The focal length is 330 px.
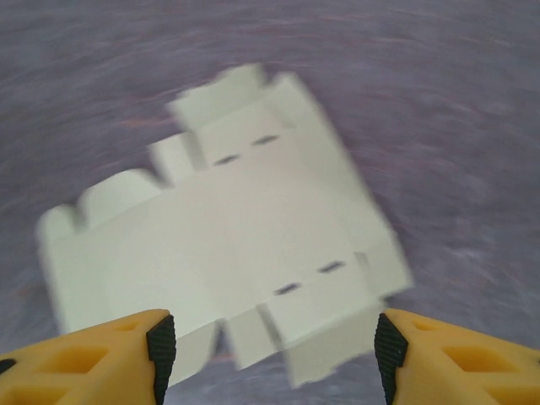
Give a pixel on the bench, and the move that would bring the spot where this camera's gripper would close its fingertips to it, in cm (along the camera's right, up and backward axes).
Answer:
[473, 102], offset (20.6, 13.6, -24.4)

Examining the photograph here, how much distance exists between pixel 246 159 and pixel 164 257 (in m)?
0.13

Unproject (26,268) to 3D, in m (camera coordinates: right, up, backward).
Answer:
(-0.255, -0.071, -0.338)

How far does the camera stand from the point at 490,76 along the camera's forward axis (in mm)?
343

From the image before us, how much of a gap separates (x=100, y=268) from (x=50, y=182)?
0.12m

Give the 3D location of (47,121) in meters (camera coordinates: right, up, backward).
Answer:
(-0.266, 0.093, -0.385)

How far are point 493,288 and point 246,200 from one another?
23.8 centimetres

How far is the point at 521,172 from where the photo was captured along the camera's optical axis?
12.32 inches

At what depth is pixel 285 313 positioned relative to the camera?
11.80 inches

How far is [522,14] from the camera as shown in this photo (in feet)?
1.18

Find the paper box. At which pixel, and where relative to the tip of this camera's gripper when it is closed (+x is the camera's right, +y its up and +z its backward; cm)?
(245, 245), offset (-2.7, -0.9, -22.7)

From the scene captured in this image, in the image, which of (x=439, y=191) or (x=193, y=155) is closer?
(x=439, y=191)

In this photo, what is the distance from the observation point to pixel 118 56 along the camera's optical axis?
0.40 meters

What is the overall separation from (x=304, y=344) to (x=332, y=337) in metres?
0.03

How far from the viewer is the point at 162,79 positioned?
38.5 cm

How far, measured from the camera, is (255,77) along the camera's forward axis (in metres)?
0.36

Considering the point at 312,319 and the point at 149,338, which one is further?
the point at 312,319

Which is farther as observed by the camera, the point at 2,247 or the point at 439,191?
the point at 2,247

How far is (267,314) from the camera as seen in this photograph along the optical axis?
0.30 metres
